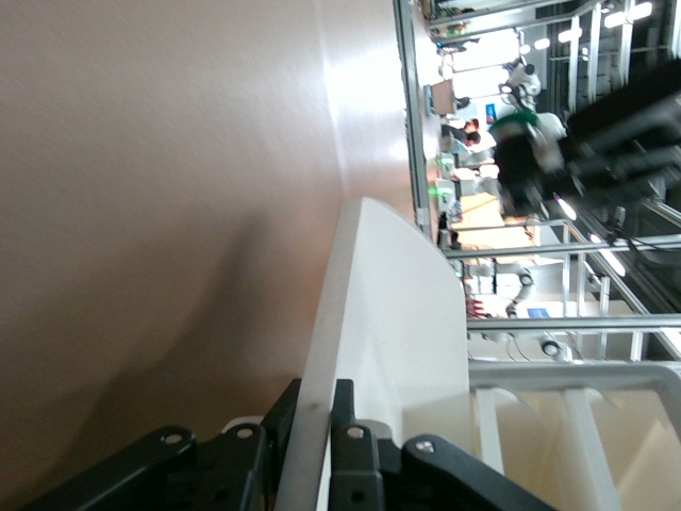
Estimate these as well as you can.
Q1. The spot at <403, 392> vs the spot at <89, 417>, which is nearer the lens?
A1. the spot at <89, 417>

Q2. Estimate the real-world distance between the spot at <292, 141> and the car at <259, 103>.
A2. car not visible

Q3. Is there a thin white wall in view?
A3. yep

